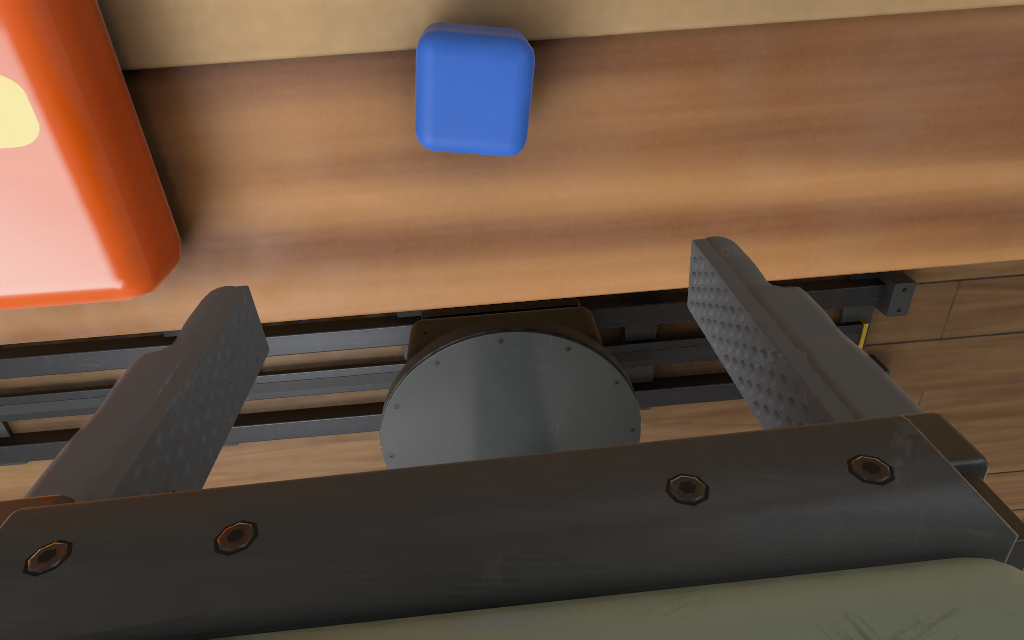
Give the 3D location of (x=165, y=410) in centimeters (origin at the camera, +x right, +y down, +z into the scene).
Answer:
(-6.3, 1.6, 11.4)

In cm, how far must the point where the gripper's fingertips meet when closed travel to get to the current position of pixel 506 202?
8.5

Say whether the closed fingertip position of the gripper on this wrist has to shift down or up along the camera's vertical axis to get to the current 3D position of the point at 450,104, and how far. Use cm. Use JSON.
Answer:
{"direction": "up", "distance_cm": 5.7}

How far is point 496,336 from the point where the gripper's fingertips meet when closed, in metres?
0.741

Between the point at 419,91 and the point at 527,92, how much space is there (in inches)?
1.26

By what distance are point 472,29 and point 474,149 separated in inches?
1.39

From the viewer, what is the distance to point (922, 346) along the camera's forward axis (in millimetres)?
1260

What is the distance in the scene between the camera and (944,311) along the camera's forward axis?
122.1cm

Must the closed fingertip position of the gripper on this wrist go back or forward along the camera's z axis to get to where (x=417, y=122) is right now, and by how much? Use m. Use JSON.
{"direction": "forward", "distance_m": 0.028}

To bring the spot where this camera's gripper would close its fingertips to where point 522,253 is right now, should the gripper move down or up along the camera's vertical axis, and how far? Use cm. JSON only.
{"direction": "up", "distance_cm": 2.0}

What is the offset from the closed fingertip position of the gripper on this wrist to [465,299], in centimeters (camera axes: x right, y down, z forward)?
(-1.0, -0.2, 9.6)

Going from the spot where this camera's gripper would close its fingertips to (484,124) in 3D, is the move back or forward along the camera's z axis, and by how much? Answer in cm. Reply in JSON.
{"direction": "forward", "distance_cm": 2.7}

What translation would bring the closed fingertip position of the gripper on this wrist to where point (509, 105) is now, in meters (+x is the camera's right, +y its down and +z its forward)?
(0.009, -0.057, 0.024)

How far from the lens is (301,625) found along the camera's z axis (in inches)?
2.44

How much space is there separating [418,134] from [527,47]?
1.62 inches

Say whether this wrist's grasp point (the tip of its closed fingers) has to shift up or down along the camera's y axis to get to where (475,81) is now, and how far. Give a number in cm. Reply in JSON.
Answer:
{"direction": "up", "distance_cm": 6.3}

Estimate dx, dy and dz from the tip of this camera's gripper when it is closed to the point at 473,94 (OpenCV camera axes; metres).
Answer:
(-0.002, -0.060, 0.022)

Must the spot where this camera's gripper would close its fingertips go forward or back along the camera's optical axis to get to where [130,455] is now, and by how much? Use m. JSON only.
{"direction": "back", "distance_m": 0.059}

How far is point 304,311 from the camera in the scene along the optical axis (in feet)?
0.844

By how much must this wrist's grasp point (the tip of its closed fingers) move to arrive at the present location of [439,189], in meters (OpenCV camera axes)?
(-0.017, -0.042, 0.072)
